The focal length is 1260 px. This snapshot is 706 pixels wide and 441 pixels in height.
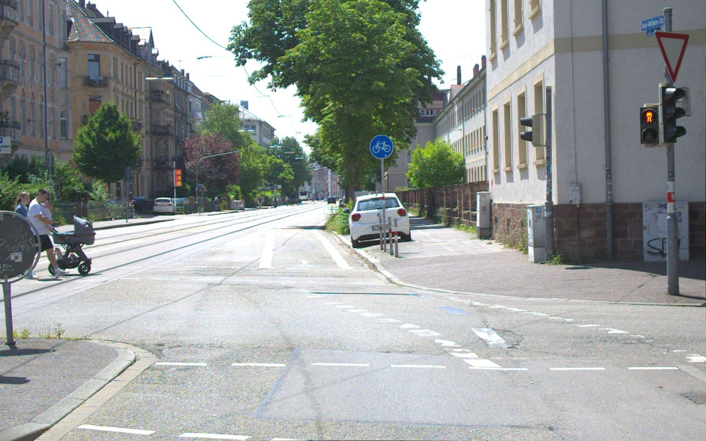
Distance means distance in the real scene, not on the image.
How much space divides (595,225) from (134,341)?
12.4 m

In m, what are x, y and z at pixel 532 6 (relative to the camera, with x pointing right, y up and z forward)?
(4.11, 4.70, 28.49)

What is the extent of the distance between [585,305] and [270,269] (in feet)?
30.3

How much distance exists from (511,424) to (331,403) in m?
1.40

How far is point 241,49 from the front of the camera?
200 feet

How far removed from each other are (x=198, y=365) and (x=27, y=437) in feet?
11.6

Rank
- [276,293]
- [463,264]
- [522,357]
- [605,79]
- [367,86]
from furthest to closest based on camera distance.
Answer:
[367,86], [463,264], [605,79], [276,293], [522,357]

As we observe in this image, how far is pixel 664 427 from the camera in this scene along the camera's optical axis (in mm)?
8517

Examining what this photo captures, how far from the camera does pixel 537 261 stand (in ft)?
80.9

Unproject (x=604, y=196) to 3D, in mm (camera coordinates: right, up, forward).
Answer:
(4638, 355, 23044)

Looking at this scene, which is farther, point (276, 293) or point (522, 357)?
point (276, 293)

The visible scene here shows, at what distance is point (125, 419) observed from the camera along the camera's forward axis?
8.62 meters

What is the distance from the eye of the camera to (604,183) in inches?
907

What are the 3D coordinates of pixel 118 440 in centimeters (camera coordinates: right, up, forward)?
(-145, -140, 789)

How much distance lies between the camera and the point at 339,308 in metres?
16.8

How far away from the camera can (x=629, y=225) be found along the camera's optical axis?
2285cm

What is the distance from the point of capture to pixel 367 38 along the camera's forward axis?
50.8 meters

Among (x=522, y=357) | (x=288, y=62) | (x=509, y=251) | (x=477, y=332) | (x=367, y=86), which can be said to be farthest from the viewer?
(x=288, y=62)

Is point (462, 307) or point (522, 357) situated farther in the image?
point (462, 307)

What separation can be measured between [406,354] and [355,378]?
165 centimetres

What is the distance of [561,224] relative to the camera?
76.5 feet

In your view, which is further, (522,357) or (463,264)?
(463,264)

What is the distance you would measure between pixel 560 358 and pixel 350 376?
2.47 meters
